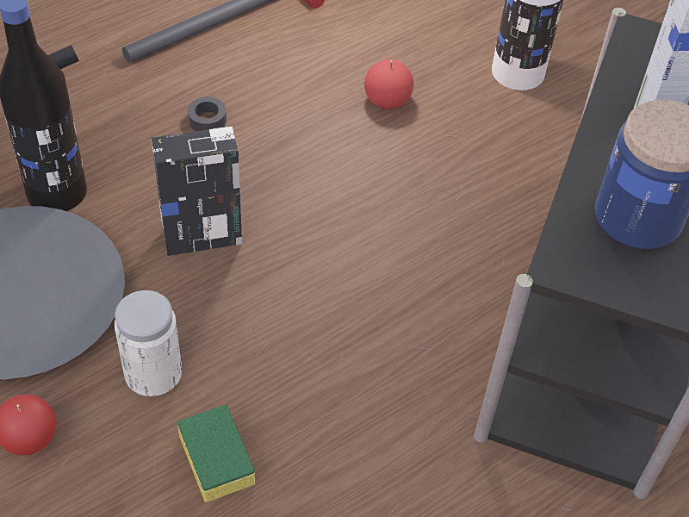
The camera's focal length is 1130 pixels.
Estimate how far the jar at (148, 343) lies from the spot at pixel (545, 394) in the physical scene. Answer in feet. Tell me briefly.
Roughly 1.5 feet.
What's the distance from my viewpoint to the jar at (148, 343) in feet? Tell me briefly.
Estimated at 3.9 feet.
please estimate depth for the sponge at (216, 453)
Answer in feet. Tell me briefly.
Looks like 3.9 feet.
Please compute the straight-line distance between the sponge at (216, 453) and the box at (198, 189). Answer in feet. Tell me briefly.
About 1.0 feet.
How far is the bottle at (39, 116) from where the picture was taken in feet? Tell me briefly.
Close to 4.2 feet.
The spot at pixel (77, 183) or the spot at pixel (360, 472): which one is nearer the camera? Tell me briefly.
The spot at pixel (360, 472).
Does the gap between the lens and the box at (198, 189) exceed 2 feet?
Yes
Distance of the spot at pixel (459, 275) from the lens in feet? Tell me briefly.
Close to 4.6 feet.
